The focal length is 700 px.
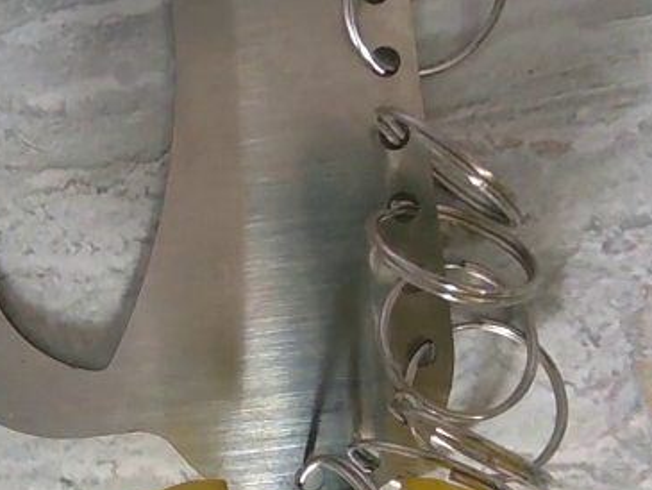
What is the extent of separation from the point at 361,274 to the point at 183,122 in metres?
0.033

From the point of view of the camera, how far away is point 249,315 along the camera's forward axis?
101mm

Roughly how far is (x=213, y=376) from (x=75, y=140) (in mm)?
39

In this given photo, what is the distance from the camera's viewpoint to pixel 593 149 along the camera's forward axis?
10.1 centimetres

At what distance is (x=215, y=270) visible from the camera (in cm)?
10.0

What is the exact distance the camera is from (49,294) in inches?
3.97

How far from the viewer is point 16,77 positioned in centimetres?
9.9

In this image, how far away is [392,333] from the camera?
0.327 feet

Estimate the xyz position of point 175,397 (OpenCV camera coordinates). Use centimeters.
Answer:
(-2.2, 2.2, 10.1)

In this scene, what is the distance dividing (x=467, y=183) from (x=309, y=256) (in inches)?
0.97

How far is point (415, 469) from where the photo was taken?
0.332ft

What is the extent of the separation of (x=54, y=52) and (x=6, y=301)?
37 millimetres

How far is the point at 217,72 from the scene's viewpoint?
99 millimetres

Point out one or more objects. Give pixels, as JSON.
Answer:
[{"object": "keyring", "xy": [386, 238]}]

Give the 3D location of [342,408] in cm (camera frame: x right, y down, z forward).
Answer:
(0.2, 2.4, 10.1)
